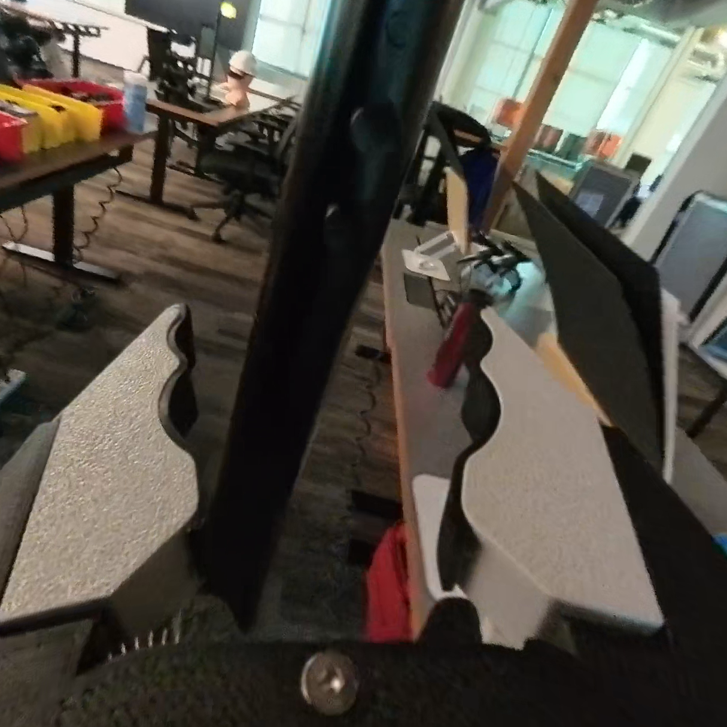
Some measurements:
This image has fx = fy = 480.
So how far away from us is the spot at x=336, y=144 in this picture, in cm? Around 18.1 cm
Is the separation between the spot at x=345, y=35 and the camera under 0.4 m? Yes
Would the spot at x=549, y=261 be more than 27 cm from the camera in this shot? Yes
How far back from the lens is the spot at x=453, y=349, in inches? Around 40.5 in
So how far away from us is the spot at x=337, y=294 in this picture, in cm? Around 21.3 cm
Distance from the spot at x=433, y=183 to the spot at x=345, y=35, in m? Around 3.531 m
